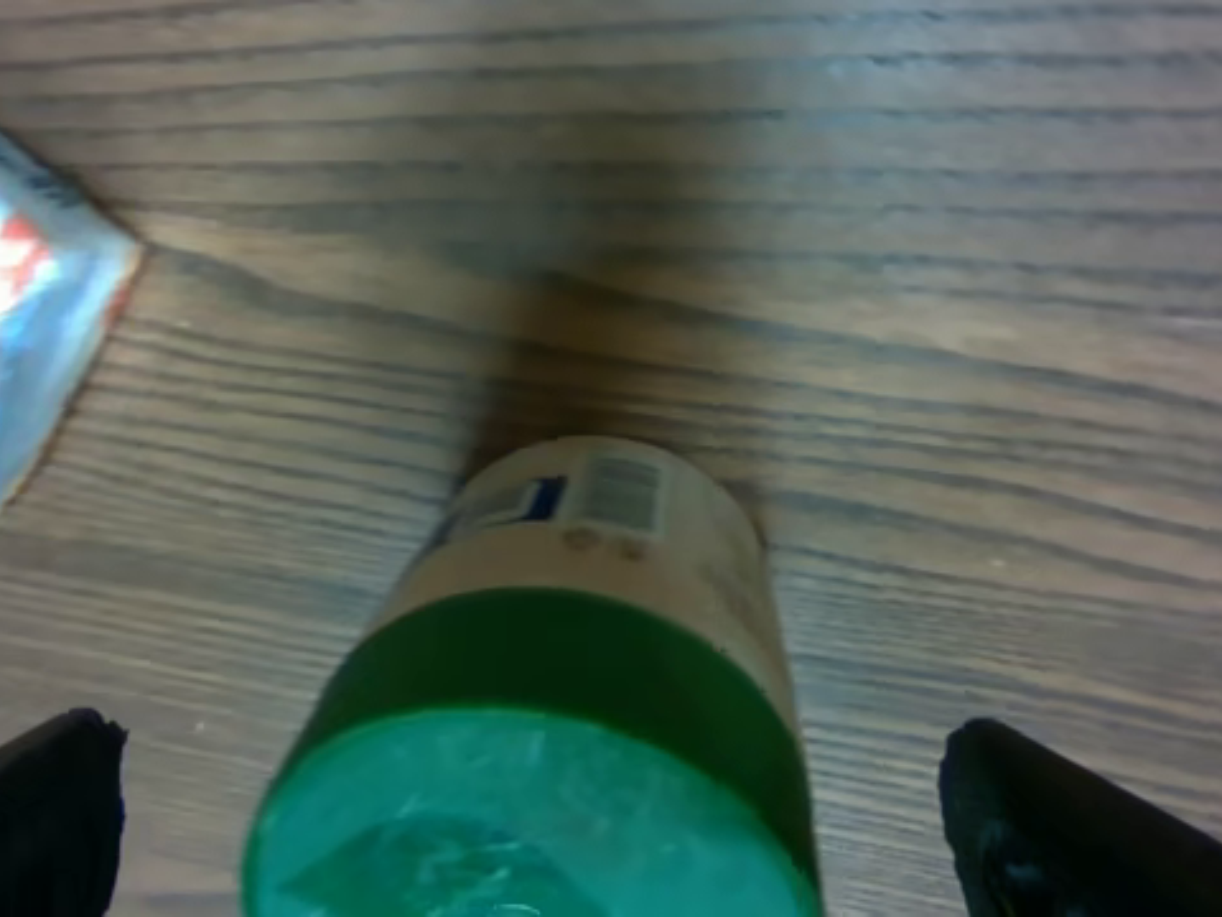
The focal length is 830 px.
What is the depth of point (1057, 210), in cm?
13.3
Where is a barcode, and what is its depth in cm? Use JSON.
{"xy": [617, 500], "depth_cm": 12.8}
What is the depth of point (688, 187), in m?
0.140
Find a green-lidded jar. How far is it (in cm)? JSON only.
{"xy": [543, 767], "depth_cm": 7.9}
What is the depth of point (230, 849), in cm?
20.9
